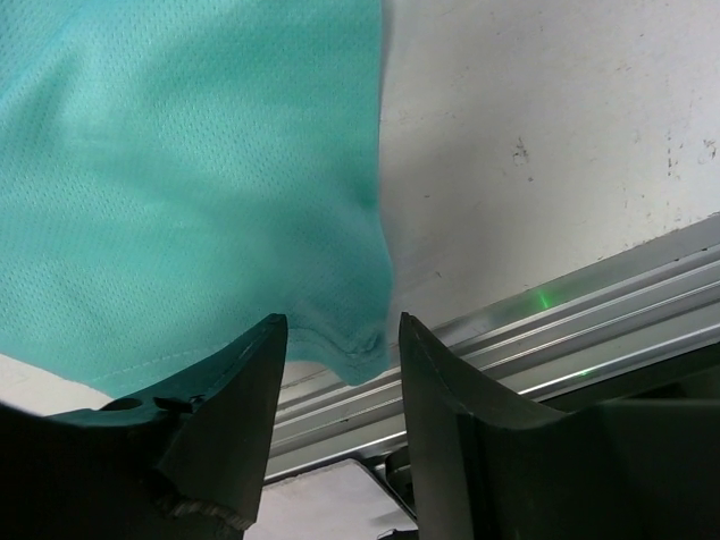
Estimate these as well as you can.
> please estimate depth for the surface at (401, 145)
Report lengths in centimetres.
Looks like 12.4 cm.
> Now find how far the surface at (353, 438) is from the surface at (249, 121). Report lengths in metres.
That's roughly 0.144 m.
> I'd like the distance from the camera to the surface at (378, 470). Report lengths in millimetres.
I'd say 208 mm.
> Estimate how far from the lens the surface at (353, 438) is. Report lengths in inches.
Roughly 7.9 in.
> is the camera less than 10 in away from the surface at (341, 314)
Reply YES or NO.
YES
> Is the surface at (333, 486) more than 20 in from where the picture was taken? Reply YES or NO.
NO
